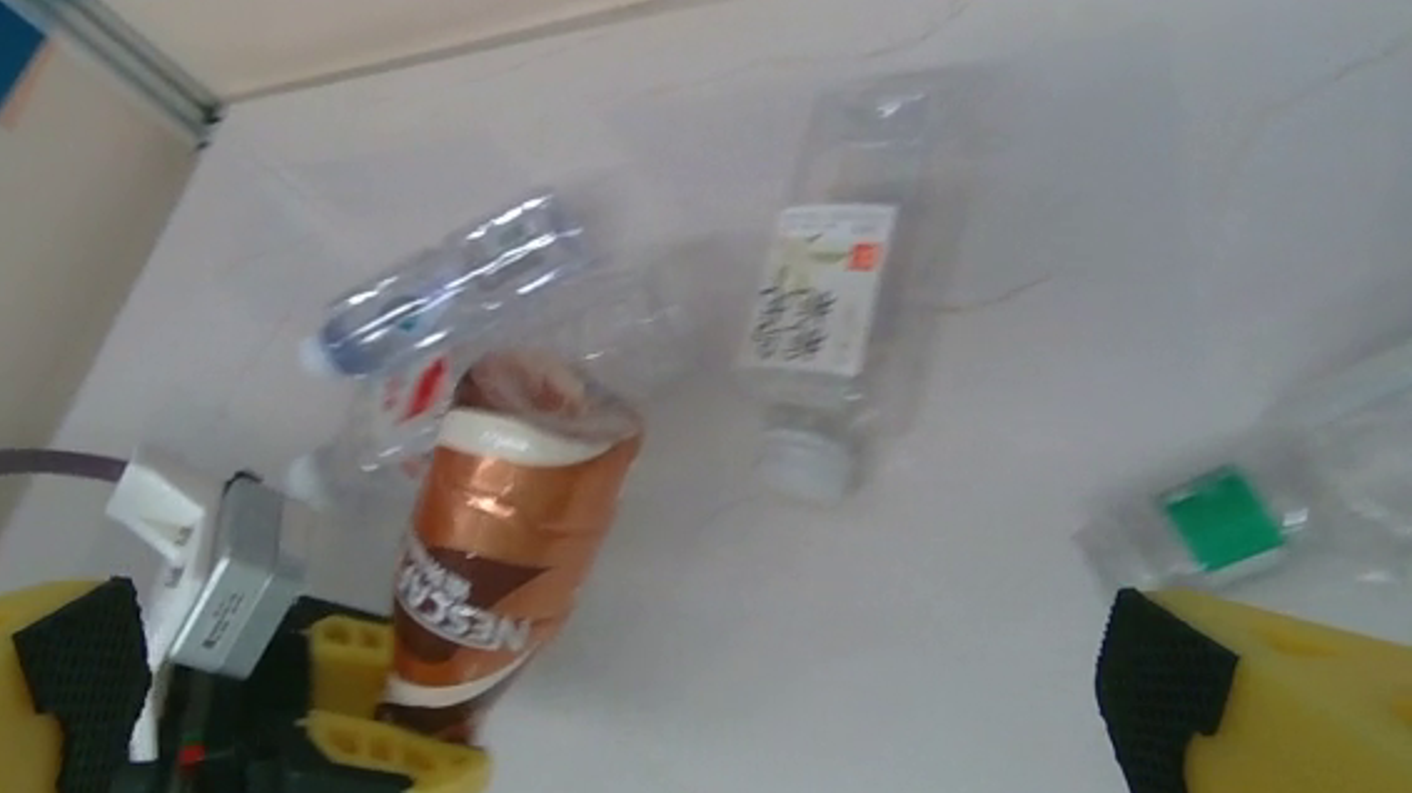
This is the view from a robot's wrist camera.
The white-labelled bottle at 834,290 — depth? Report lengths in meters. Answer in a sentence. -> The distance between the lens and the white-labelled bottle at 834,290 is 0.41 m.
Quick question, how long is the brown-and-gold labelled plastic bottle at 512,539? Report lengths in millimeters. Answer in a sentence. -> In the real world, the longest dimension of the brown-and-gold labelled plastic bottle at 512,539 is about 124 mm.
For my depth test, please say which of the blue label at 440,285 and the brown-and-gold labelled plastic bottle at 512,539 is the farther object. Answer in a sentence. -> As for the blue label at 440,285 and the brown-and-gold labelled plastic bottle at 512,539, the farther away is the blue label.
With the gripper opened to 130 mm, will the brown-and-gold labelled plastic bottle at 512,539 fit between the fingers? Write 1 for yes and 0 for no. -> 1
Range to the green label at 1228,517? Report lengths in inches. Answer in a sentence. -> The estimated depth of the green label at 1228,517 from the camera is 12 in.
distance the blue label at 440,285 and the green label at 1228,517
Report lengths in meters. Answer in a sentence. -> The green label at 1228,517 lies at a distance from the blue label at 440,285 of about 0.38 m.
